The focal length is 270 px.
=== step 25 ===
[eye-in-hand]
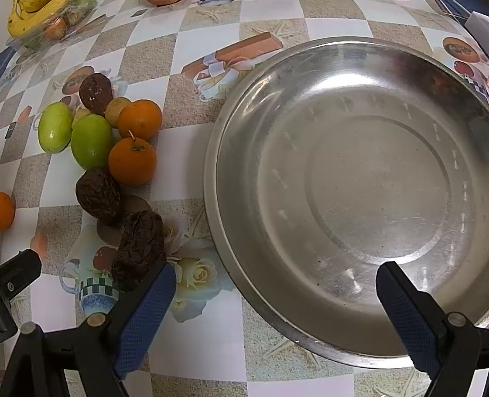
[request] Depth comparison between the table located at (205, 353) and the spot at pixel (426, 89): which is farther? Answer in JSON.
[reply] {"result": "spot at pixel (426, 89)"}
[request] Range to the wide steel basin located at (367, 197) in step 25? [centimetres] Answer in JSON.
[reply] {"result_cm": 16.6}
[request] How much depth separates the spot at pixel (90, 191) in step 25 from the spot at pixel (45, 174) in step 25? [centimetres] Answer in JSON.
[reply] {"result_cm": 5.1}
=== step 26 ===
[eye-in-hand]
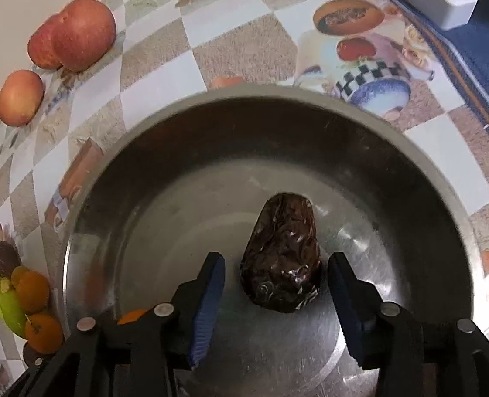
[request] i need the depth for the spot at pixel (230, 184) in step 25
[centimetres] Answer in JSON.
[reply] {"result_cm": 16.0}
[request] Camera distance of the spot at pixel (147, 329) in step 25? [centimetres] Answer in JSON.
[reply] {"result_cm": 8.5}
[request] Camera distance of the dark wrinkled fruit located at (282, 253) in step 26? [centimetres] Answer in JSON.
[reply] {"result_cm": 10.7}
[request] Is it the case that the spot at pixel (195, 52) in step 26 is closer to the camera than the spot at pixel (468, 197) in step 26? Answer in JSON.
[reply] {"result": false}
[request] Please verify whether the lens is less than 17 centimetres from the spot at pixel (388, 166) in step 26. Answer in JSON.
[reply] {"result": true}
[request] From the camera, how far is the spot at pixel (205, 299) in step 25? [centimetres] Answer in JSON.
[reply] {"result_cm": 15.9}
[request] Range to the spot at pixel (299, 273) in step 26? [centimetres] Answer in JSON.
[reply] {"result_cm": 10.1}
